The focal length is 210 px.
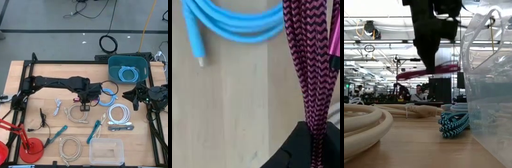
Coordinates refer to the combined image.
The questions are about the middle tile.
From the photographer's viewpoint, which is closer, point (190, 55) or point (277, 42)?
point (277, 42)

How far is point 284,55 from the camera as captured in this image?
0.672 feet

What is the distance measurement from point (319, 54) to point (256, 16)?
0.126 m

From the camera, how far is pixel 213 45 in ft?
0.719

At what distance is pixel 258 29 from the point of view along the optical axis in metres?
0.199

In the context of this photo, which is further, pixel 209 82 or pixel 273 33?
pixel 209 82

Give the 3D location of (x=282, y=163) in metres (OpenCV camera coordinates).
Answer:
(0.008, 0.024, 0.063)

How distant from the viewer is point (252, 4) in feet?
0.676

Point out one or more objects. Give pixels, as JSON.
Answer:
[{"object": "bundled pink braided USB cable", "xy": [311, 52]}]

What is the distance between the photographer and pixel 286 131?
0.213m

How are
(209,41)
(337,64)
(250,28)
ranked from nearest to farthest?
(337,64)
(250,28)
(209,41)

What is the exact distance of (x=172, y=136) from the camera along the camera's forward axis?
240mm

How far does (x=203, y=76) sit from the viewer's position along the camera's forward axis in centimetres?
22.5

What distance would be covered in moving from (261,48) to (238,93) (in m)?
0.052

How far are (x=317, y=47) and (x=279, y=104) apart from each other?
0.439ft

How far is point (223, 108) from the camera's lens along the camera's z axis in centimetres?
22.4

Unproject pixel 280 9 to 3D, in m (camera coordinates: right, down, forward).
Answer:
(0.023, -0.068, 0.191)

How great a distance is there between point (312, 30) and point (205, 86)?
6.41 inches
